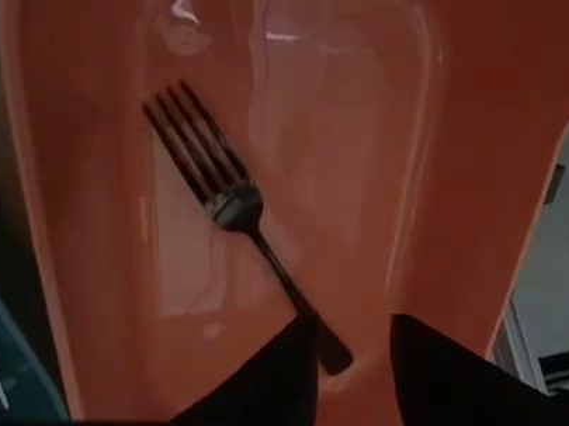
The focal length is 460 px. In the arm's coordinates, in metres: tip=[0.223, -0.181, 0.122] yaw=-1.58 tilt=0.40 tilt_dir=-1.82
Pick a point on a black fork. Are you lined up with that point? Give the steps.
Black fork: at (242, 224)
Where the gripper would land: (235, 187)
Error right in the image ~ 0.003 m
Error up in the image ~ -0.020 m
Image right, in the arm's axes = (cos(yaw), sin(yaw)) = (cos(-1.58), sin(-1.58)) = (-0.009, -1.000)
Image up, in the arm's axes = (-sin(yaw), cos(yaw)) = (1.000, -0.009)
Move = error right * image right + error up * image up = 0.003 * (-0.009, -1.000) + (-0.020) * (1.000, -0.009) = (-0.020, -0.003) m
Target = tip + move = (0.223, -0.181) + (-0.020, -0.003) = (0.203, -0.184) m
Length of the move = sqrt((-0.020)**2 + (-0.003)**2) = 0.02022 m
Lined up (within 0.02 m)? 0.02022 >= 0.02, so no
